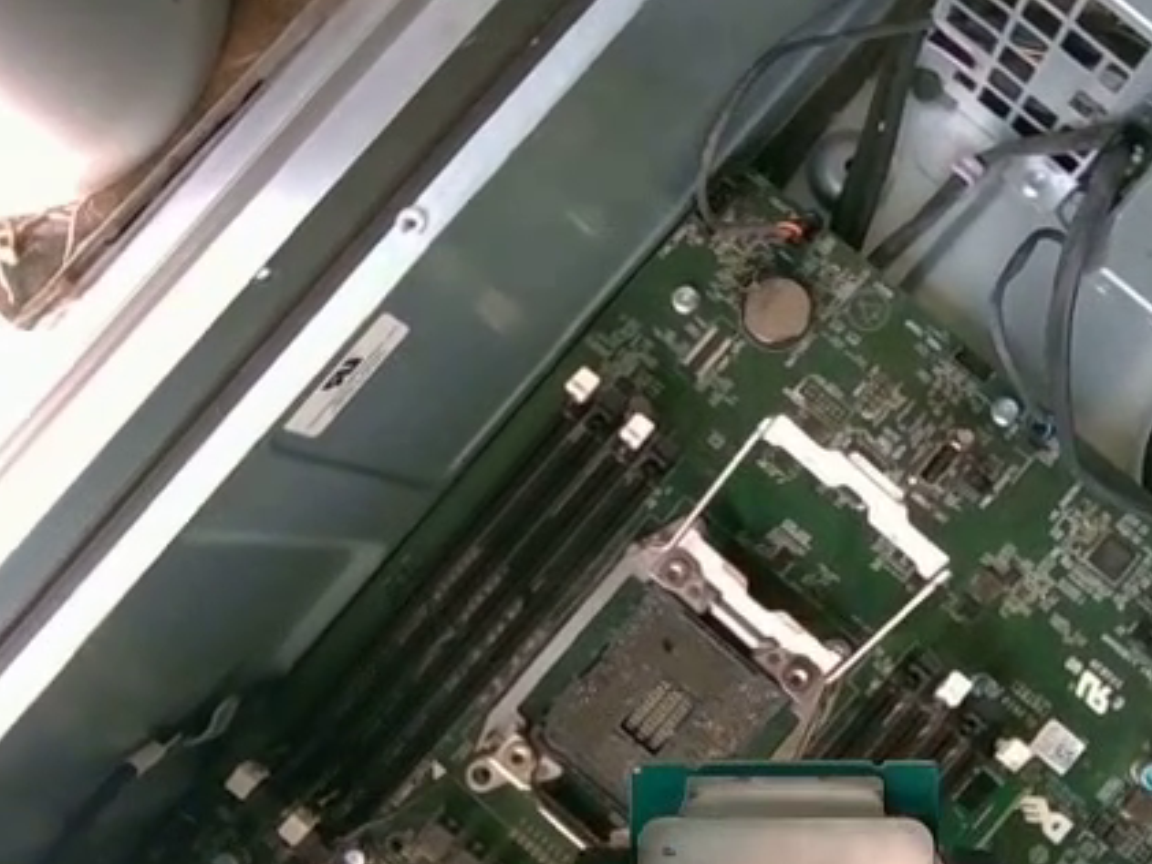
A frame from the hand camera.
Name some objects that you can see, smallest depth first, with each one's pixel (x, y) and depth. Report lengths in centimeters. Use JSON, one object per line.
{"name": "black RAM slot", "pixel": [956, 772], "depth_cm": 30.9}
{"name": "black RAM slot", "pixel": [896, 734], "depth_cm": 31.1}
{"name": "black RAM slot", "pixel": [852, 739], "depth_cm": 31.2}
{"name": "black RAM slot", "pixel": [581, 548], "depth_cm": 32.0}
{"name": "black RAM slot", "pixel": [428, 608], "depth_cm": 32.1}
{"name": "black RAM slot", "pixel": [521, 564], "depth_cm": 32.1}
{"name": "black cable", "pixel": [978, 170], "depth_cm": 34.0}

